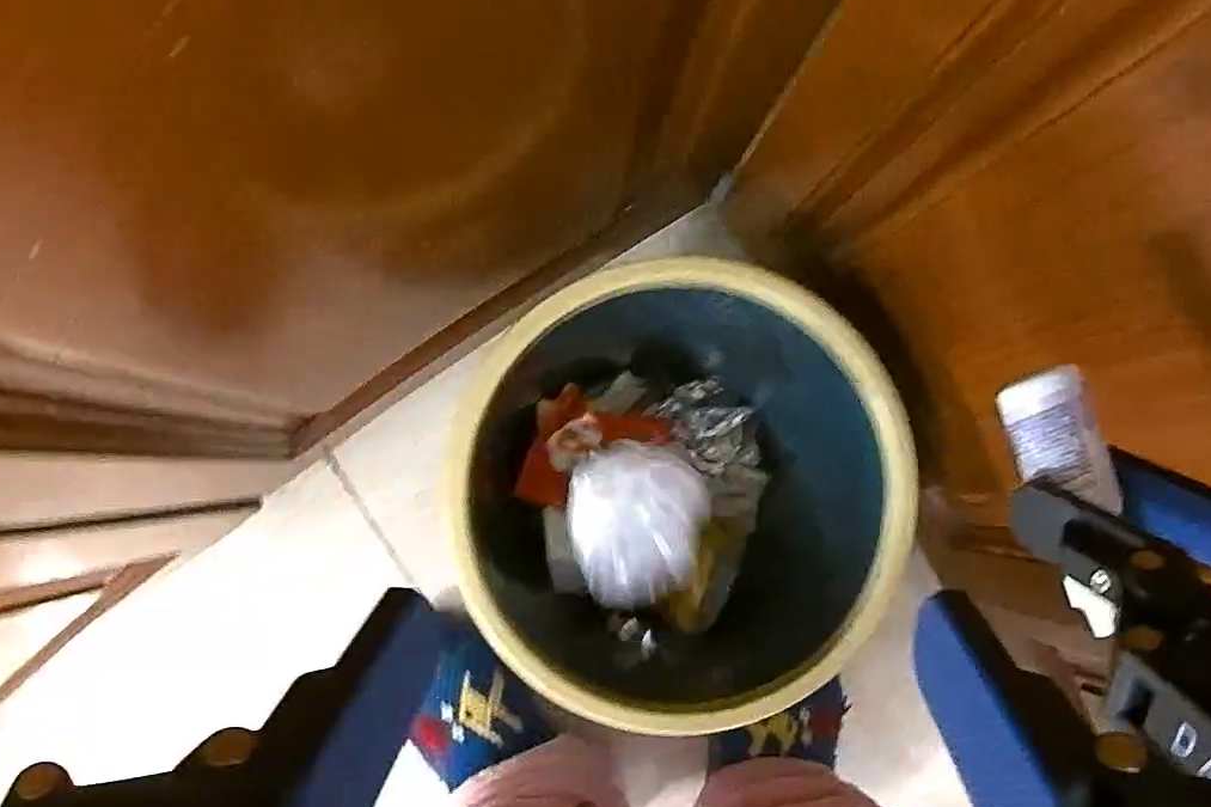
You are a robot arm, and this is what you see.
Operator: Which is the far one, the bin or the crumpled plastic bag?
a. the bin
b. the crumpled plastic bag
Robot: b.
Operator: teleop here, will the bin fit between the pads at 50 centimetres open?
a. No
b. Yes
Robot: b.
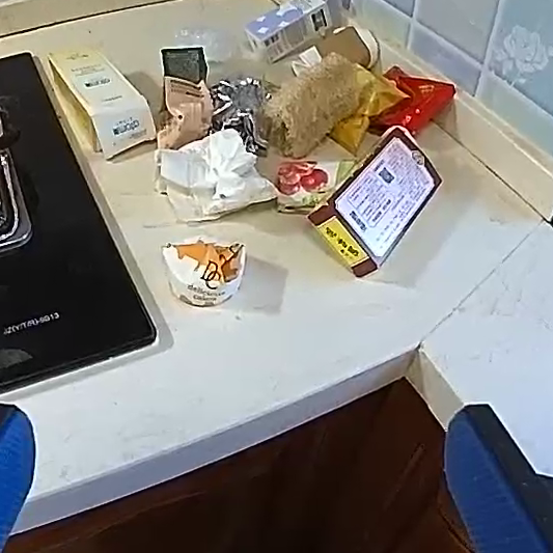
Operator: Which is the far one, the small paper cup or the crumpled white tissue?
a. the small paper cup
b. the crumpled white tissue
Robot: b.
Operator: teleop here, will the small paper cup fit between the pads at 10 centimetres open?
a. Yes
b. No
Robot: a.
